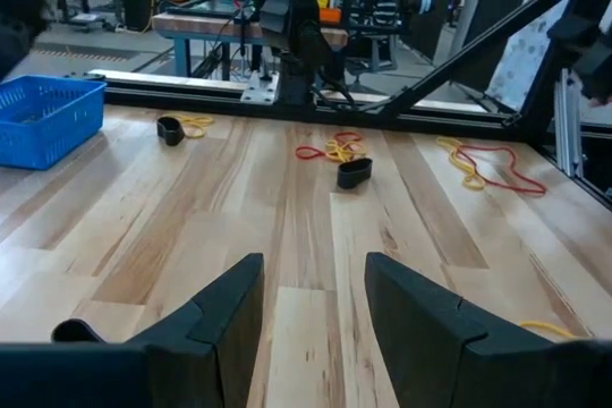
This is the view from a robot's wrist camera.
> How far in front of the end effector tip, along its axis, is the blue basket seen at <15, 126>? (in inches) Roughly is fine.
Looks like 10 in.
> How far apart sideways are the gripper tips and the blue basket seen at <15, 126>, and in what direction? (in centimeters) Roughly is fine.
27 cm left, roughly.
